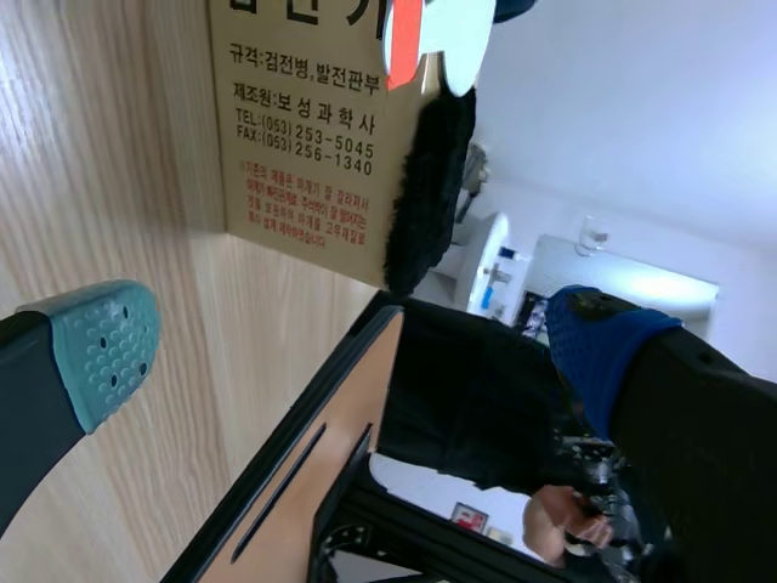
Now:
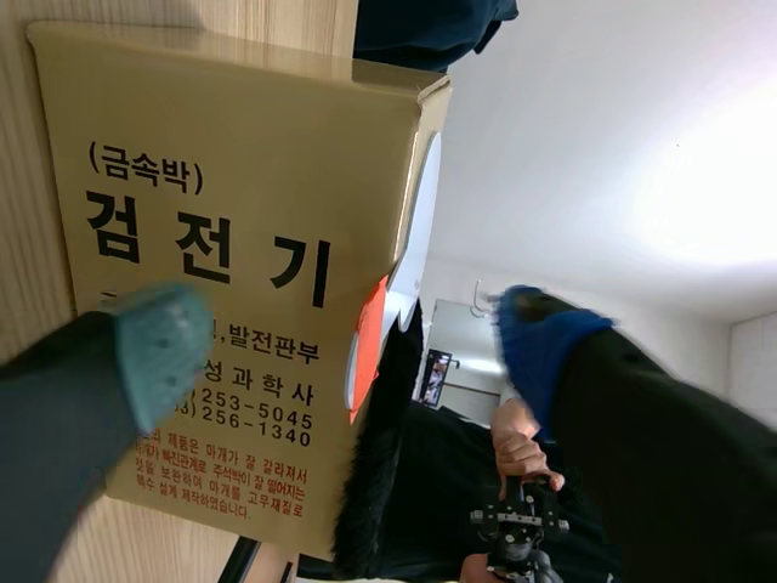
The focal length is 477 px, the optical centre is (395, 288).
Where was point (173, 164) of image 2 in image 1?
out of view
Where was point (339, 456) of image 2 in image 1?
[392, 181]
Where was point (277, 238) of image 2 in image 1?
out of view
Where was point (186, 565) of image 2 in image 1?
[282, 345]
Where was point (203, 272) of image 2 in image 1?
[300, 16]
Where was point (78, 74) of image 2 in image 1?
out of view
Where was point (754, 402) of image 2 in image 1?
out of view
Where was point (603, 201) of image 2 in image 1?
[743, 128]
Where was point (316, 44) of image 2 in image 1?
out of view
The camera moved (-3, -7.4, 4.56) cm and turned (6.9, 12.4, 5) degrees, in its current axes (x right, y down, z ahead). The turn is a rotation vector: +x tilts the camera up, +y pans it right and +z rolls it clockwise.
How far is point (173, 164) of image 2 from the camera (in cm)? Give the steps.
Match in image 1: out of view, so can't triangulate
Depth by eye ≈ 12.4 cm
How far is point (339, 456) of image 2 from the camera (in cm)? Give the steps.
Match in image 1: (392, 181)
Lens distortion: small
Corrected for the turn = (392, 181) rotated by (-6.9, -12.4, -5) degrees = (281, 243)
Parallax in y = 243 - 456 = -213 px
Pixels from centre = 243 - 288 = -45 px
Depth = (focal length * move down - pixels from centre * move ahead) / parallax = (477 * (-7.4) - (-45) * 4.56) / (-213) = (-3529.8 - (-205.2)) / (-213) = -3324.6 / (-213) = 15.6 cm
